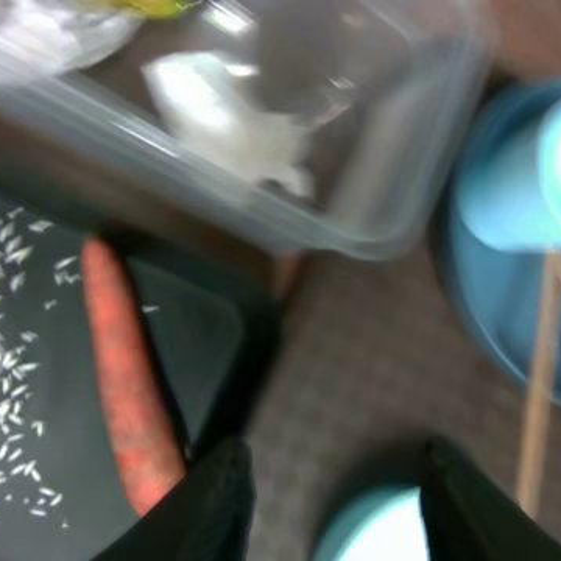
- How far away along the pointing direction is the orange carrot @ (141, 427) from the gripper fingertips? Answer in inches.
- 4.0 inches.
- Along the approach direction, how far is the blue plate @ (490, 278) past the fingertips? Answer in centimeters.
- 22.7 centimeters.
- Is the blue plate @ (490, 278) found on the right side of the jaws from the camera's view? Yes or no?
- Yes.
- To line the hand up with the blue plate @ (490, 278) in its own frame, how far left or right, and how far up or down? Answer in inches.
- Right: 4.1 inches and down: 2.8 inches.
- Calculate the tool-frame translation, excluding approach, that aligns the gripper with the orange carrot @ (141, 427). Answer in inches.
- Left: 3.3 inches and down: 3.4 inches.
